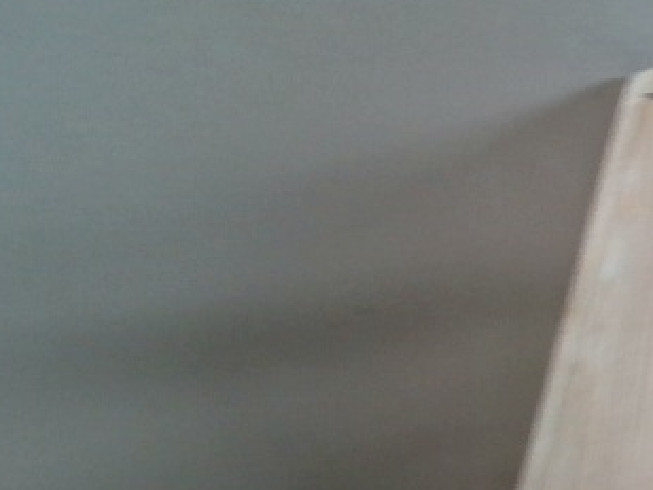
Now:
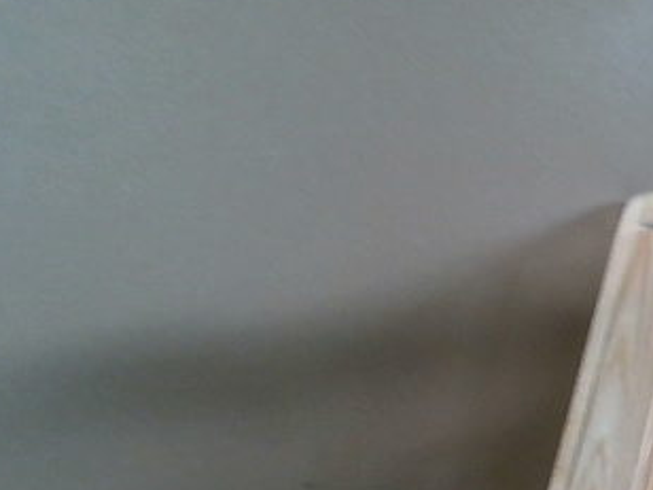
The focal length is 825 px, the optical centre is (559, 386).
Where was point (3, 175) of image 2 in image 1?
[119, 32]
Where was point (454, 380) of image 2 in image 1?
[482, 228]
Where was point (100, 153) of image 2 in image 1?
[195, 17]
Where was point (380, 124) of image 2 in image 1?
[420, 0]
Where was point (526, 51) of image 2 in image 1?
out of view
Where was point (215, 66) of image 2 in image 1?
out of view
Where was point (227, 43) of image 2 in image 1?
out of view
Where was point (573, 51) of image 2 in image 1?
out of view
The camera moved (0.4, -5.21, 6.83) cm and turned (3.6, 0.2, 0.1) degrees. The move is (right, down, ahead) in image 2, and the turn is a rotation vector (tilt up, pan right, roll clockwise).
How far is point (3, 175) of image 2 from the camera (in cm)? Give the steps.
Same point in image 1: (119, 32)
Lens distortion: small
With the camera's turn undone = (119, 32) rotated by (-3.6, -0.2, -0.1) degrees = (126, 92)
Parallax in x = 126 - 3 = 123 px
Pixels from centre = 126 - 559 = -433 px
Depth = (focal length * move right - pixels from centre * move ahead) / parallax = (825 * 0.4 - (-433) * 6.83) / 123 = (330 - (-2957.39)) / 123 = 3287.39 / 123 = 26.7 cm
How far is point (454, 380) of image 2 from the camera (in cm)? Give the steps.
Same point in image 1: (482, 228)
Lens distortion: small
With the camera's turn undone = (482, 228) rotated by (-3.6, -0.2, -0.1) degrees = (480, 281)
Parallax in y = 281 - 380 = -99 px
Pixels from centre = 281 - 386 = -105 px
Depth = (focal length * move down - pixels from centre * move ahead) / parallax = (825 * (-5.21) - (-105) * 6.83) / (-99) = (-4298.25 - (-717.15)) / (-99) = -3581.1 / (-99) = 36.2 cm
